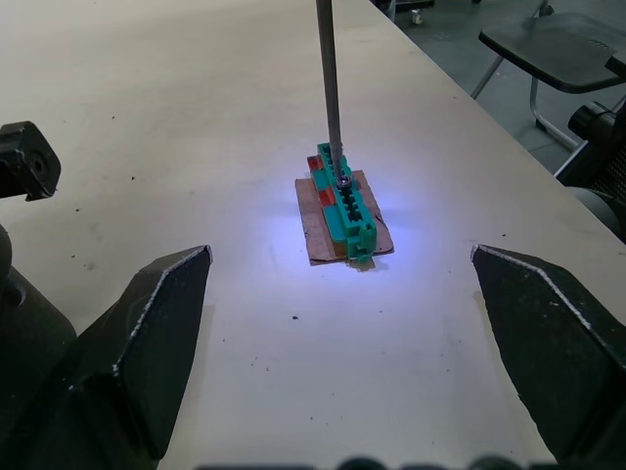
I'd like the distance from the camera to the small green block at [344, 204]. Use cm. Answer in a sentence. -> The range from the camera to the small green block at [344, 204] is 12.4cm.
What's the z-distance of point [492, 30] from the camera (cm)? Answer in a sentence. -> Point [492, 30] has a depth from the camera of 100.1cm.
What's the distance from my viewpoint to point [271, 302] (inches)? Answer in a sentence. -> From where the picture was taken, point [271, 302] is about 4.7in away.
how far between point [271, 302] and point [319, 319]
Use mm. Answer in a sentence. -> The distance of point [271, 302] from point [319, 319] is about 16mm.
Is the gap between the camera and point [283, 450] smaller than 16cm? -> yes
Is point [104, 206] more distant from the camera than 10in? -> no
